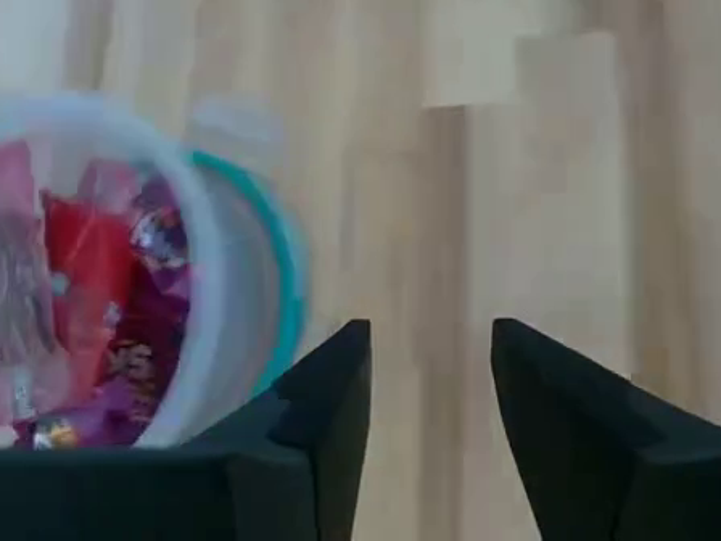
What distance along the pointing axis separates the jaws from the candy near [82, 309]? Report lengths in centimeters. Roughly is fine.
about 8cm
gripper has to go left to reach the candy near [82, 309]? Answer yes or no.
yes
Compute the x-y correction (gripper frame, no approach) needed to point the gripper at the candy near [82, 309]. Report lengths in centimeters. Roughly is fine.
left 13cm, then down 3cm
